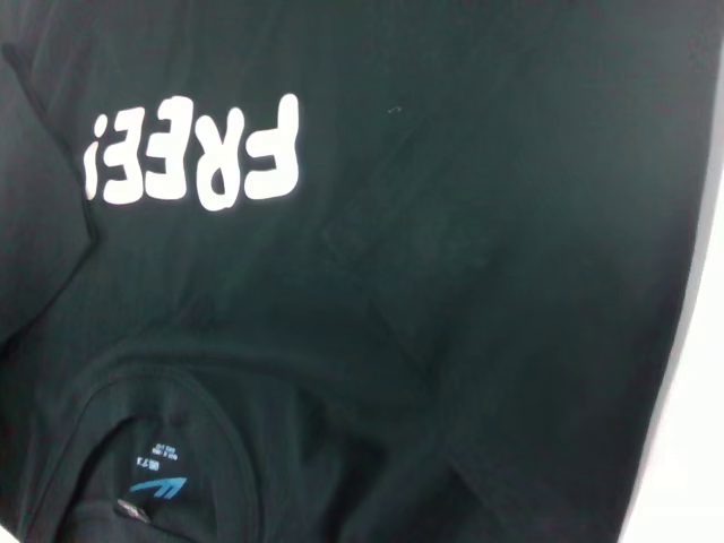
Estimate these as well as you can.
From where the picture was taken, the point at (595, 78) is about 232mm away.
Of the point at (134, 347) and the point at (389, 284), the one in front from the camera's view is the point at (389, 284).
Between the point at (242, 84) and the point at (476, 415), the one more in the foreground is the point at (476, 415).
